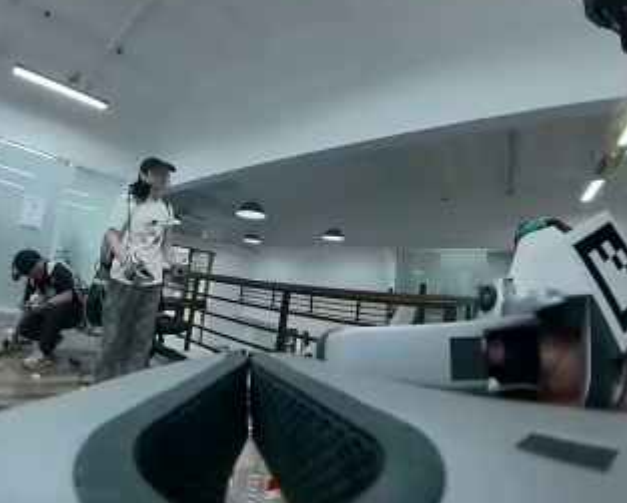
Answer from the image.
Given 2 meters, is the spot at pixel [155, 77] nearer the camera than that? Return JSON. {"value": false}
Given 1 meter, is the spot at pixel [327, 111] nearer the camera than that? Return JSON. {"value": false}
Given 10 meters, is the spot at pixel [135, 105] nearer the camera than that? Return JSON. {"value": true}
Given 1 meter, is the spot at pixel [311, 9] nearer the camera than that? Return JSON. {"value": false}
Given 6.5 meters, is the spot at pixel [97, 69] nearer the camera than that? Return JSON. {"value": true}
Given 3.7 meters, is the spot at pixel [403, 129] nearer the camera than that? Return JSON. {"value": true}
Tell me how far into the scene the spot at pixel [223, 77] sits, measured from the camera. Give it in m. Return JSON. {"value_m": 3.60}
